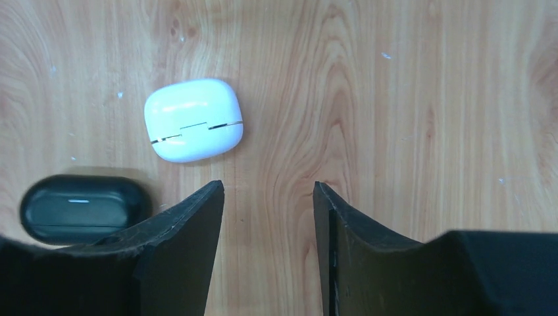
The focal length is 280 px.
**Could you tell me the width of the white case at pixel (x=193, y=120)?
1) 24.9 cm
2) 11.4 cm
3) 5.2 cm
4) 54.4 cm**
3

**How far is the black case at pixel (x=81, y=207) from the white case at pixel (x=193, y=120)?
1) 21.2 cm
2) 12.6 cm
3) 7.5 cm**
3

